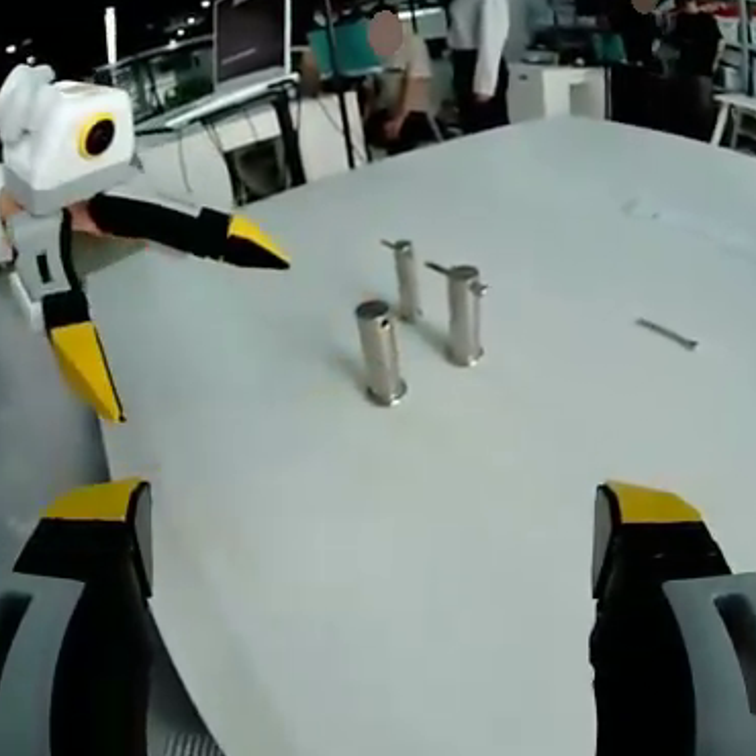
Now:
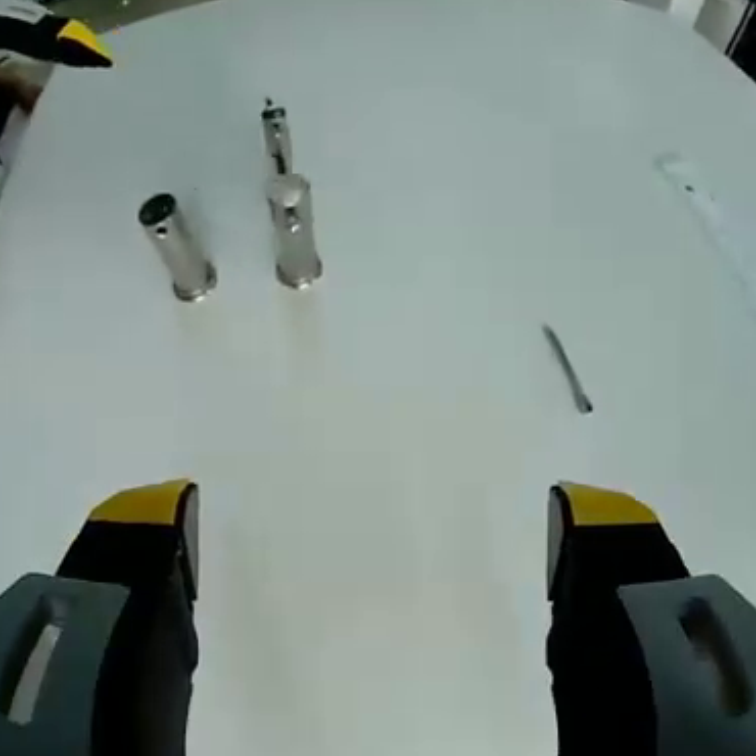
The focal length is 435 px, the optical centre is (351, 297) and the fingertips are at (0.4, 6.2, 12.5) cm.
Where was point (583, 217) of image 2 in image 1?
[610, 257]
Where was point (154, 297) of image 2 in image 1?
[359, 411]
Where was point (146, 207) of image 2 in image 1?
[360, 309]
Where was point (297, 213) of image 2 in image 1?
[474, 292]
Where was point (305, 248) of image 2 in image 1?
[470, 330]
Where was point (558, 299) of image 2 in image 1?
[634, 298]
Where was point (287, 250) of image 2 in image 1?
[459, 334]
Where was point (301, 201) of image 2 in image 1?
[475, 283]
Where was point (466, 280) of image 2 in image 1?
[574, 317]
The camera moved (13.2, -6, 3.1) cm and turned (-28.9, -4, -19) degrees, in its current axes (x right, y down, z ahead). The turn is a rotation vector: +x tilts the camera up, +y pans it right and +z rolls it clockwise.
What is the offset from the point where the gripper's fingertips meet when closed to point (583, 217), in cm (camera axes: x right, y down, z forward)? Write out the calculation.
In image 1: (610, 257)
Lens distortion: too large to triangulate
Estimated depth ≈ 26.7 cm
Right of the camera ≈ 16.1 cm
Down from the camera ≈ -5.5 cm
From the fingertips = (right, down, depth) − fingertips = (16.1, -5.5, 26.7) − (0.4, 6.2, 12.5) = (15.7, -11.7, 14.2) cm
Between the fingers? no
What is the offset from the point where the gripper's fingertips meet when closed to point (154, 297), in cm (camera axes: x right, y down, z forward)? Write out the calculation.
In image 1: (359, 411)
Lens distortion: small
With the camera's turn undone = (359, 411) rotated by (28.9, 4, 19) degrees = (389, 192)
Disparity in x = 389 − 154 = 235 px
Pixels from centre = 389 − 351 = 38 px
Depth = (focal length × move right − pixels from centre × move ahead) / disparity = (435 × 13.2 − 38 × 3.1) / 235 = (5742 − 117.8) / 235 = 5624.2 / 235 = 23.9 cm
Right of the camera ≈ -11.7 cm
Down from the camera ≈ 0.0 cm
From the fingertips = (right, down, depth) − fingertips = (-11.7, 0.0, 23.9) − (0.4, 6.2, 12.5) = (-12.1, -6.2, 11.4) cm
Between the fingers? no
